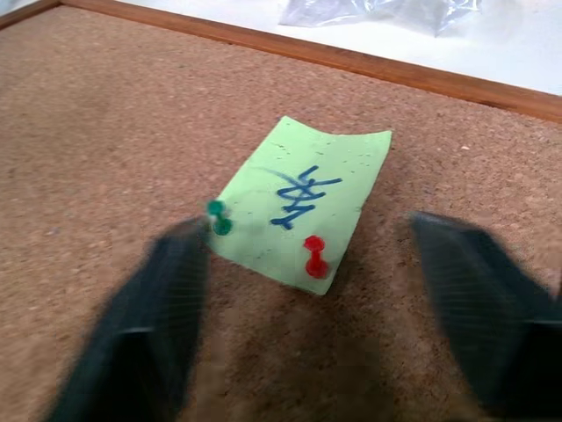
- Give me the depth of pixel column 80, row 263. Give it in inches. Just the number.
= 4.4
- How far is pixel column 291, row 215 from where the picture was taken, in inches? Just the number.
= 4.6
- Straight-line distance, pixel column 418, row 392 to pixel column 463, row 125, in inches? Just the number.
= 4.3
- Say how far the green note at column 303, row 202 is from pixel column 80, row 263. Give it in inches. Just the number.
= 3.0
